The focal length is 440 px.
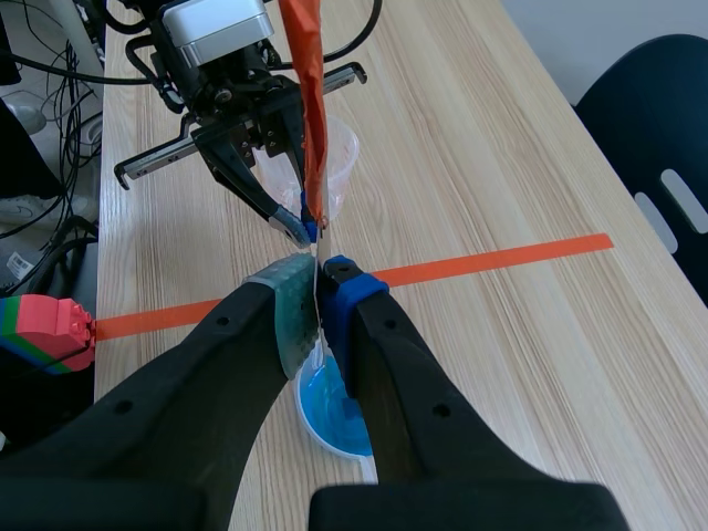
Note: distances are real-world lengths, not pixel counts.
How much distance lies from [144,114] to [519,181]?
463 millimetres

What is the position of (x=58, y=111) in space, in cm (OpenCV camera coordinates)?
(-90.2, -45.3, 127.0)

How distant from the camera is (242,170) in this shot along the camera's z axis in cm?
26.8

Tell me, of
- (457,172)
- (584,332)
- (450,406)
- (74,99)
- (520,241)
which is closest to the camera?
(450,406)

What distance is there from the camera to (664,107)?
0.602 m

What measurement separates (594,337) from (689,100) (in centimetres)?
39.3

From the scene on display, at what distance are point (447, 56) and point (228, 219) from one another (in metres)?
0.403

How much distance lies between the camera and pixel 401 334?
0.086 m

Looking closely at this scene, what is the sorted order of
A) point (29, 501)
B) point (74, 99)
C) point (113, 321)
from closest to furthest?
point (29, 501) → point (113, 321) → point (74, 99)

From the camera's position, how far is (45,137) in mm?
1239

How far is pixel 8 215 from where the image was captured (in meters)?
1.125

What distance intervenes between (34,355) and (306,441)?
0.242m

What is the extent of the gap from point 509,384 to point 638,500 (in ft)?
0.447

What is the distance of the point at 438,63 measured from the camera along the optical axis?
61.6 centimetres

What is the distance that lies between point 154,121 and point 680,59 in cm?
69.1

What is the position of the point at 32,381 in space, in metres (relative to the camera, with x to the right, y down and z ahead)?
(-0.304, 0.109, 0.395)

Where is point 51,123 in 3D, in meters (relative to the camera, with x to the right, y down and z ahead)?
(-0.917, -0.415, 1.264)

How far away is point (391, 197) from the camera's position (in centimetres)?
49.2

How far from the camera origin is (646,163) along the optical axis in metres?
0.640

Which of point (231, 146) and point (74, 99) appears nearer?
point (231, 146)

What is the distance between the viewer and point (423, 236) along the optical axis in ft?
1.540
